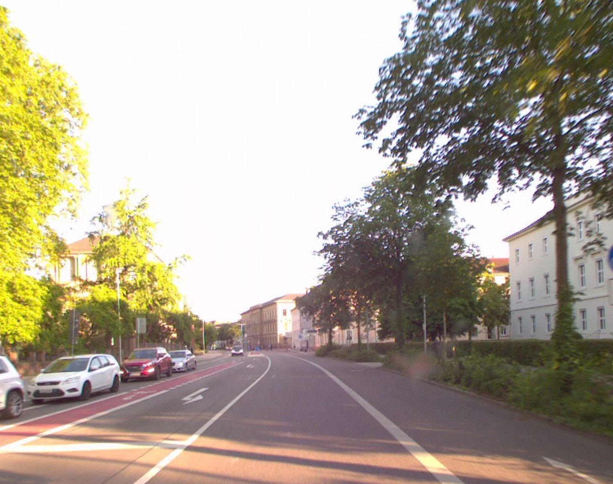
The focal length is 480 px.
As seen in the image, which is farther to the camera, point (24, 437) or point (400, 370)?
point (400, 370)

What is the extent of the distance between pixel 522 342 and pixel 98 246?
151 ft

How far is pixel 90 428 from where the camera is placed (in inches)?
356

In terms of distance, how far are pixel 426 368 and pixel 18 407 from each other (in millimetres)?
14542

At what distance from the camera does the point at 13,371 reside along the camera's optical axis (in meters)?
11.9

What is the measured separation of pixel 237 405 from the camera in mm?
11693

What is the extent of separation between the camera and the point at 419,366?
21.3 metres

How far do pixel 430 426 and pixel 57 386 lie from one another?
11.3 metres

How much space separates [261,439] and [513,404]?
6243mm

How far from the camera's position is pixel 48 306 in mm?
28776

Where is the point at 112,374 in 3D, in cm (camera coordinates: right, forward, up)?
(-724, 1728, -483)

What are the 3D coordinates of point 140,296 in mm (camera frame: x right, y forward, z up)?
(-21481, 62185, -7074)

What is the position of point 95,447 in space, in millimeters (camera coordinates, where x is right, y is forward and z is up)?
(-3345, 7116, -3170)

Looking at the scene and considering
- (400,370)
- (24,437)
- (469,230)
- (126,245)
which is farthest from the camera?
(126,245)

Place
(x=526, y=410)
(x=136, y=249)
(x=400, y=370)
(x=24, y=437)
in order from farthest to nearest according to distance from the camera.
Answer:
(x=136, y=249) > (x=400, y=370) > (x=526, y=410) > (x=24, y=437)

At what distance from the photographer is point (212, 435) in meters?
7.71

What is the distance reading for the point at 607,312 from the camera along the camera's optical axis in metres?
40.3

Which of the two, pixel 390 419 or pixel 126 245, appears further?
pixel 126 245

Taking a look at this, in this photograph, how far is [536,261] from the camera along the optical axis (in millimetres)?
53647

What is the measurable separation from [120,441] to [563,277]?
9351 millimetres

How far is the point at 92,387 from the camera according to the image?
15449mm

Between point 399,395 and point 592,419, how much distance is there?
20.6ft

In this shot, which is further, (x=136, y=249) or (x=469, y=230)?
(x=136, y=249)
